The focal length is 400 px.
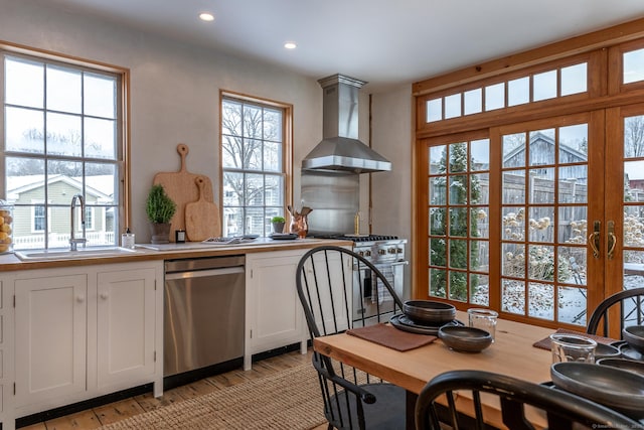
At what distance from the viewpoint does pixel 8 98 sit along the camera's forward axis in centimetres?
271

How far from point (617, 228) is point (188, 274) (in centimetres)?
328

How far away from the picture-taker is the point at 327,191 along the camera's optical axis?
4.52 m

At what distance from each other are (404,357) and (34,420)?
2.20 metres

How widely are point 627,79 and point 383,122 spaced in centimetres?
238

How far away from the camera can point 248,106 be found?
3.95 meters

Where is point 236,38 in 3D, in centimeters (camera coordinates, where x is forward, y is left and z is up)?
(332, 71, 148)

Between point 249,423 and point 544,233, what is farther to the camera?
point 544,233

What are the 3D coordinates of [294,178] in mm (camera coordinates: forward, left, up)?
(4199, 293, 384)

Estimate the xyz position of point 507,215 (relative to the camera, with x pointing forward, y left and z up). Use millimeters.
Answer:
(3820, -1789, 0)

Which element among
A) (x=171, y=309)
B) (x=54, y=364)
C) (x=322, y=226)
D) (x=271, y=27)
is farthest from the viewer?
(x=322, y=226)

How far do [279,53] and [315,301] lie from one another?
227 cm

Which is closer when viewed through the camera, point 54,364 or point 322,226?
point 54,364

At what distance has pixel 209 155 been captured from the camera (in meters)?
3.58

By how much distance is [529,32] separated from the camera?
3236mm

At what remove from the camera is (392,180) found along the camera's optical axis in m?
4.74

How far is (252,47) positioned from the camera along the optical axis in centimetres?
352

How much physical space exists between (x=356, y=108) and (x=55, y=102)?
2825 millimetres

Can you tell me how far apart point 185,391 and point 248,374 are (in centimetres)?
46

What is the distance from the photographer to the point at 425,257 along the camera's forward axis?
4504 millimetres

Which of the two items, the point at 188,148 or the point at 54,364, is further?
the point at 188,148

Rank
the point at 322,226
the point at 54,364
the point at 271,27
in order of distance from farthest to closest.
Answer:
the point at 322,226, the point at 271,27, the point at 54,364

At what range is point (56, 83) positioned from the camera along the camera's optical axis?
291cm
